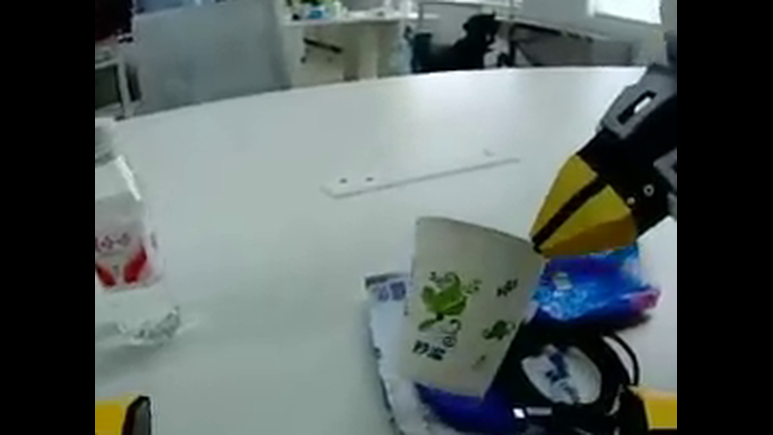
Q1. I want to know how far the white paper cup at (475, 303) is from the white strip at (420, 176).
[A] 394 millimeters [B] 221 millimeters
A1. A

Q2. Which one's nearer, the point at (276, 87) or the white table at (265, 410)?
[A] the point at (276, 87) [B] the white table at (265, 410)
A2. B

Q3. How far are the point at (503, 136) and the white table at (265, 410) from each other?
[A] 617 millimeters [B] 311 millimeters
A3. A

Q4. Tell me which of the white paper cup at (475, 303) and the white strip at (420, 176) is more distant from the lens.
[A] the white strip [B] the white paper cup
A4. A

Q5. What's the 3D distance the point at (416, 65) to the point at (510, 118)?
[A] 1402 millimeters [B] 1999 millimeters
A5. B

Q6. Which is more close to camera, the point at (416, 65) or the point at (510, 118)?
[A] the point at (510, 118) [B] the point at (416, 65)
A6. A

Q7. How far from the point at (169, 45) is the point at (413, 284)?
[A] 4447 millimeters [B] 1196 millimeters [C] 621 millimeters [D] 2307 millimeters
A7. B

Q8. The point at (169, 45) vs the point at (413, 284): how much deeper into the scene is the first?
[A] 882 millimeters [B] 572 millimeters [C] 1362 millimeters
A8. A

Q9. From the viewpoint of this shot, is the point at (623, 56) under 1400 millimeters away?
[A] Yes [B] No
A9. B

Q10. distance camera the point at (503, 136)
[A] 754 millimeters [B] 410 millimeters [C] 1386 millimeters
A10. A

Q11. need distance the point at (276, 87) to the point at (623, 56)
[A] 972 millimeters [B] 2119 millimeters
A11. B

